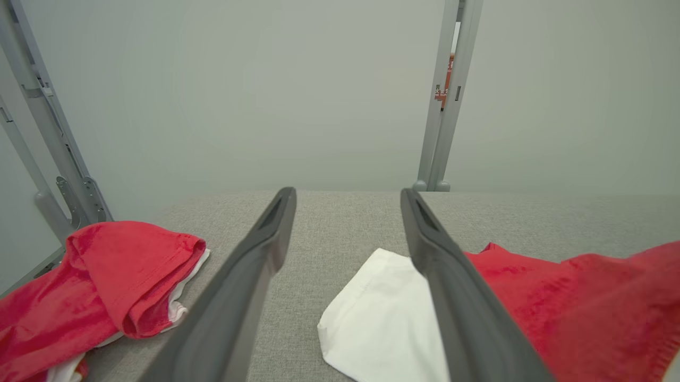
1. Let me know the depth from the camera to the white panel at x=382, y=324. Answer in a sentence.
The estimated depth of the white panel at x=382, y=324 from the camera is 21.2 cm.
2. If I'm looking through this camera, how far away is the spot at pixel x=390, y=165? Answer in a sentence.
The spot at pixel x=390, y=165 is at a depth of 71.6 cm.
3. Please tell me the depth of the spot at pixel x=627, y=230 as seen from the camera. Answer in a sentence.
Measured from the camera, the spot at pixel x=627, y=230 is 33.3 cm away.
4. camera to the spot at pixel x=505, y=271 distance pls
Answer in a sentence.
Along the camera's viewing axis, the spot at pixel x=505, y=271 is 24.0 cm out.
